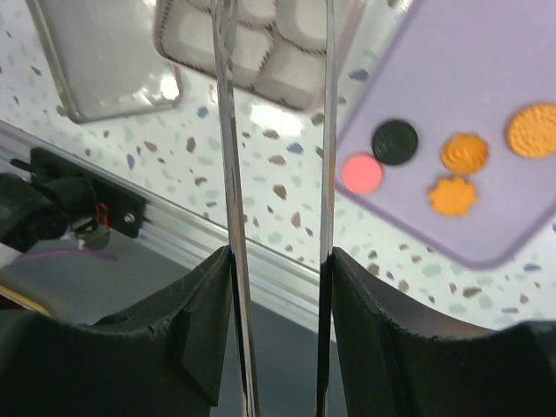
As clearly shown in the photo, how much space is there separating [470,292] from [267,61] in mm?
337

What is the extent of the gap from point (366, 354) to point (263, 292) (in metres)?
0.41

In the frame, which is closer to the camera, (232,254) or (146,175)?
(232,254)

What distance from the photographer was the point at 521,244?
0.35m

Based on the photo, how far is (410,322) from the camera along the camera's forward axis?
70 mm

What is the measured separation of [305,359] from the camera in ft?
1.65

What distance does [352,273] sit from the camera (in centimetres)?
11.0

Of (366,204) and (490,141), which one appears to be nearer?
(490,141)

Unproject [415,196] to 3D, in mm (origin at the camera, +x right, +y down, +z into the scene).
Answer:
(147, -13, 370)

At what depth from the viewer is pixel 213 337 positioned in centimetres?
10.5

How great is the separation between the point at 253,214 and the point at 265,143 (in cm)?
9.4

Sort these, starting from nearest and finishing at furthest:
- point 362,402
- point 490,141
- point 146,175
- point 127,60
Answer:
point 362,402, point 490,141, point 127,60, point 146,175

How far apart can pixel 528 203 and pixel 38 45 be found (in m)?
0.61

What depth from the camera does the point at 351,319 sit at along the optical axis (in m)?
0.10

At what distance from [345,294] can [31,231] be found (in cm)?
43.3

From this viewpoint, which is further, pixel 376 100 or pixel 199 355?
pixel 376 100

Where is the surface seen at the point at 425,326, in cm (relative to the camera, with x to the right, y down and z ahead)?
(2.8, 2.3, 6.6)

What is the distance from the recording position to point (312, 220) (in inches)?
16.69

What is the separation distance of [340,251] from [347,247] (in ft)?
0.97

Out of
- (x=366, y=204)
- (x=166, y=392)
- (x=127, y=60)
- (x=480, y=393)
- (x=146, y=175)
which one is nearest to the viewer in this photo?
(x=480, y=393)

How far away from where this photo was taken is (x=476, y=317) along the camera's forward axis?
399mm

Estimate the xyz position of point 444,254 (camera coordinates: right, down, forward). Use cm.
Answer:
(18.3, 5.0, 37.5)

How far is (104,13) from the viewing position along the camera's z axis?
0.41m
